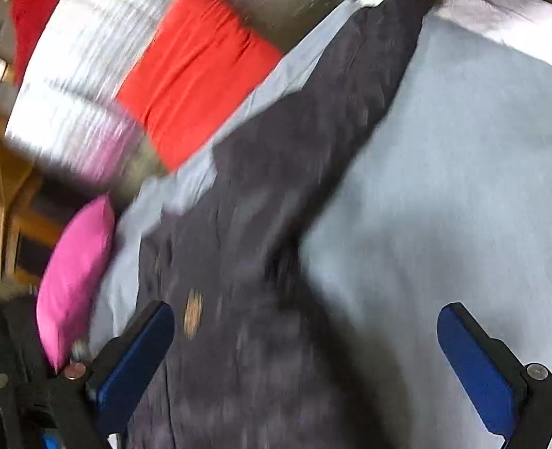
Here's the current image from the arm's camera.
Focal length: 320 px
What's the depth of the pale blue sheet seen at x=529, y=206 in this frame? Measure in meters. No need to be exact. 0.15
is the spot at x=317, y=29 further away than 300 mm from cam Yes.
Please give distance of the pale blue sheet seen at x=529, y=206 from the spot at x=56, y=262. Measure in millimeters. 857
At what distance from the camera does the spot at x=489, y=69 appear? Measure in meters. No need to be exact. 0.21
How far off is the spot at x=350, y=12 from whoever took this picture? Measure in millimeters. 407
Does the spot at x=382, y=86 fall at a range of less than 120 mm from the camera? No.
